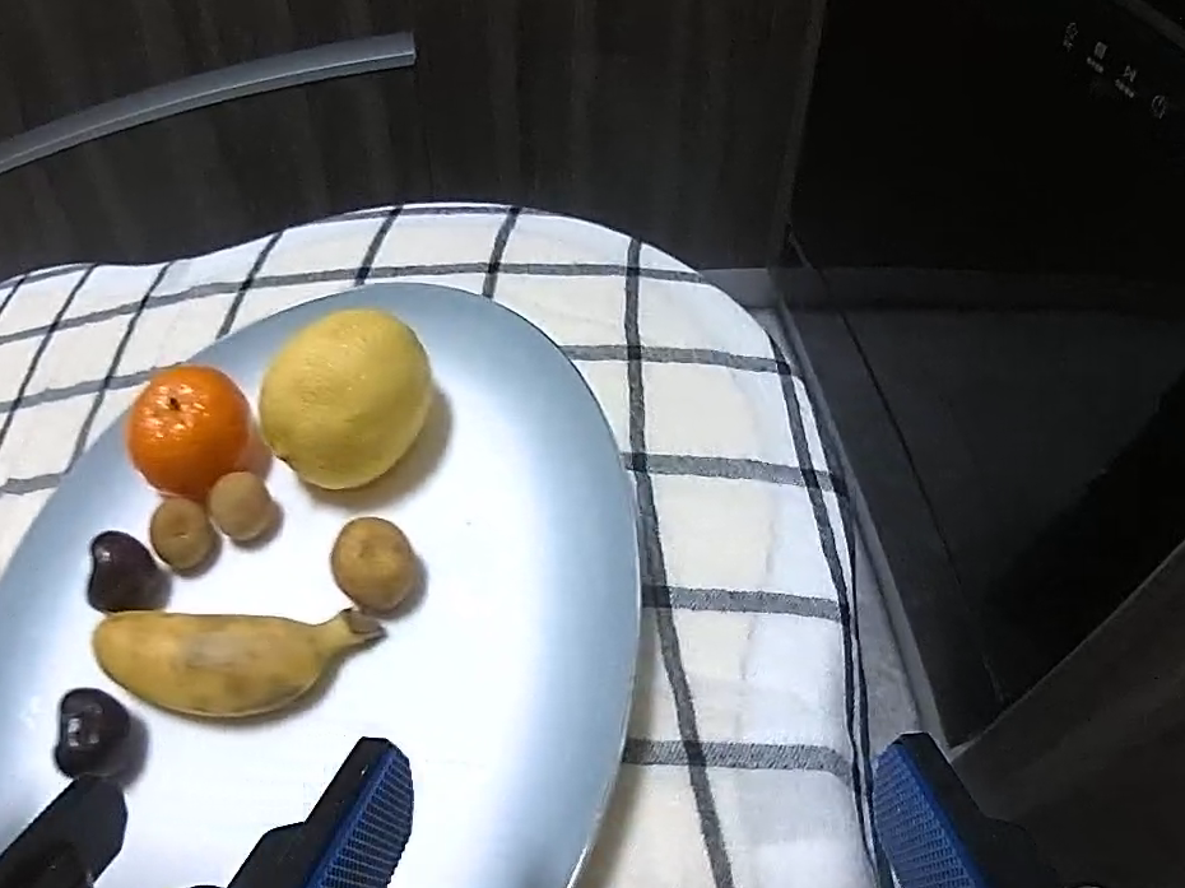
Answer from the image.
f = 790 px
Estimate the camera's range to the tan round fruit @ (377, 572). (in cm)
22.1 cm
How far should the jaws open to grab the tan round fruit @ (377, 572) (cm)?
2.5 cm
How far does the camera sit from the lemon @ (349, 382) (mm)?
226 mm
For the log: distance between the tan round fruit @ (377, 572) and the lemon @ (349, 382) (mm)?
59 mm
